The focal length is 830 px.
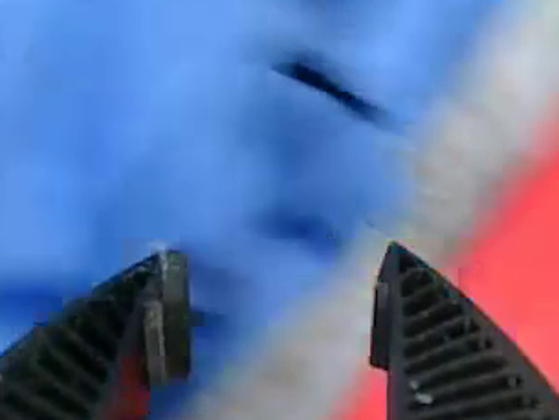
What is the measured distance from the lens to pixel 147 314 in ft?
0.397

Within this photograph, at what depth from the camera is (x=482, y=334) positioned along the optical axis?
0.363ft

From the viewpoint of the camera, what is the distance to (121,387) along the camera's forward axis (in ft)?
0.358

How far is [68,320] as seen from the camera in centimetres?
11.4

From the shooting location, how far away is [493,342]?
109 mm

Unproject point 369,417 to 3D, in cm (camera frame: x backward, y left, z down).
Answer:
(-19.8, -2.0, 4.7)

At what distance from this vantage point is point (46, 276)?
0.183 metres

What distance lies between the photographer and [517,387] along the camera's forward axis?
3.98 inches

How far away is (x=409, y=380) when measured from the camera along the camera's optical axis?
103 mm

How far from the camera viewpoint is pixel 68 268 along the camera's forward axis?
0.182 metres
